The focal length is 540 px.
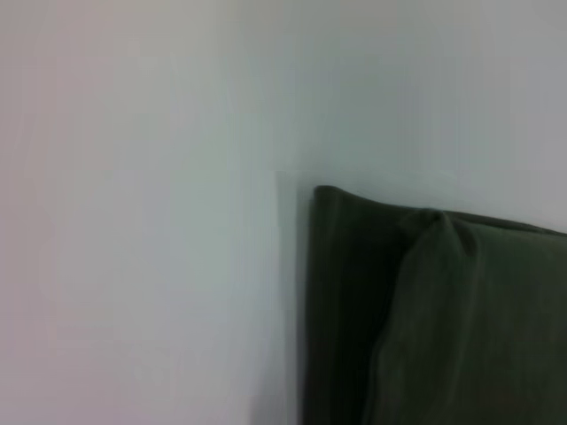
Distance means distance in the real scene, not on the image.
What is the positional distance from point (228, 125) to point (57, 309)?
0.089 metres

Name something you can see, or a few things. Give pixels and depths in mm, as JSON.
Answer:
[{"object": "shirt", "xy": [462, 327], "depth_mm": 232}]

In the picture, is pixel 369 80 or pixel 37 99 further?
pixel 369 80

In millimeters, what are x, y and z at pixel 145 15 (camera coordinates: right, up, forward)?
(-48, 73, 197)

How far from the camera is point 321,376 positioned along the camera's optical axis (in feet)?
0.672

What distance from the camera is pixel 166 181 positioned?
18.9 cm

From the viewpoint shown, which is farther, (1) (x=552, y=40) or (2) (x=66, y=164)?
(1) (x=552, y=40)

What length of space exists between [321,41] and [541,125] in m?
0.150

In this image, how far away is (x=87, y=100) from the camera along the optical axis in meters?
0.181

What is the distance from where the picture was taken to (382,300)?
0.220 meters

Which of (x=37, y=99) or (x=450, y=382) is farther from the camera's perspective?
(x=450, y=382)

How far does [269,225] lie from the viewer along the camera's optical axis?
20.7cm

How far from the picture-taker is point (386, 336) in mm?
214

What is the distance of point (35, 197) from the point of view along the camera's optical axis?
167mm

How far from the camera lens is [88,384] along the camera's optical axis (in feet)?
0.540

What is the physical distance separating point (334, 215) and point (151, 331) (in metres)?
0.085

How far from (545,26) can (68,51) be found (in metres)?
0.279

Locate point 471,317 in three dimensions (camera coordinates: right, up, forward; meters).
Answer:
(0.085, -0.045, 0.238)
